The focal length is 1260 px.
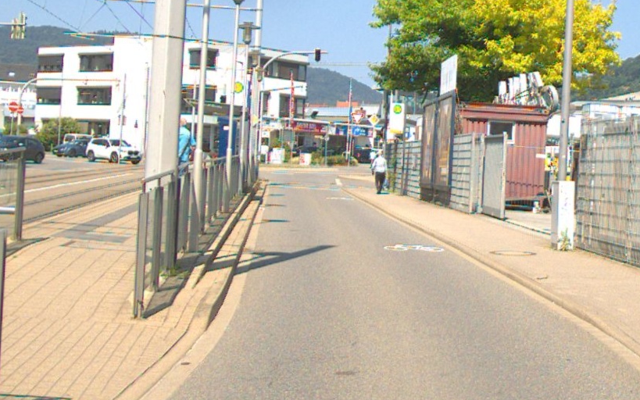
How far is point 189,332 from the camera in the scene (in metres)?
10.6

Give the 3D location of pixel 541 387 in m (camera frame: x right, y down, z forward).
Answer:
(1.48, 1.20, 8.40)

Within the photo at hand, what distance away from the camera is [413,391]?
8.28 m

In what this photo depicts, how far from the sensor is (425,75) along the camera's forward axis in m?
52.4

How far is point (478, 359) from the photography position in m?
9.52

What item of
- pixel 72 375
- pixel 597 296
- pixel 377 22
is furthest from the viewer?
pixel 377 22

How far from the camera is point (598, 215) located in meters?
20.3

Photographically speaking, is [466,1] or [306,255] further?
[466,1]

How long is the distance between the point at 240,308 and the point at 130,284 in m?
1.10

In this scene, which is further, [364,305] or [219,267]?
[219,267]

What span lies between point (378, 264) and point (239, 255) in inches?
76.7

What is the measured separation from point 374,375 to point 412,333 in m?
2.10

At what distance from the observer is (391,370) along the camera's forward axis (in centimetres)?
902

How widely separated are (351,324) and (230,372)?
8.72 ft

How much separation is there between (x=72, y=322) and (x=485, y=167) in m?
23.9

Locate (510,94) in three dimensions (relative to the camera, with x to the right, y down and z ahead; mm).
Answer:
(7132, -3758, 46894)

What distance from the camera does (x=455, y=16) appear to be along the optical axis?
5090 centimetres

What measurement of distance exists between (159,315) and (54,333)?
1242mm

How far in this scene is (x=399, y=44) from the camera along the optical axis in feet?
173

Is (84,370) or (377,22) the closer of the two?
(84,370)

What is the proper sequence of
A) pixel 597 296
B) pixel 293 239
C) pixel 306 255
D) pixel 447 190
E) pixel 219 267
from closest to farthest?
pixel 597 296
pixel 219 267
pixel 306 255
pixel 293 239
pixel 447 190

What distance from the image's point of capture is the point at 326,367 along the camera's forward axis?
9.20 m

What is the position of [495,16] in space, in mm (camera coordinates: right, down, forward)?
(7030, -7035, 50071)
